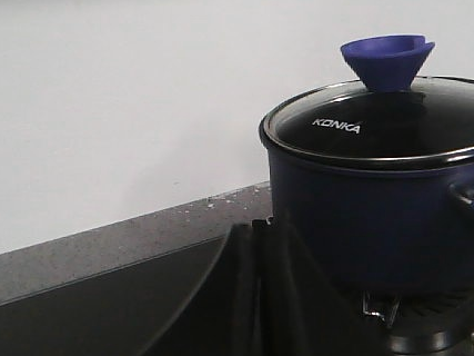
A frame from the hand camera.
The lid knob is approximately 4.4 centimetres in width.
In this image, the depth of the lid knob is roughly 32.9 centimetres.
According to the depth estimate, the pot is 28.9 centimetres from the camera.
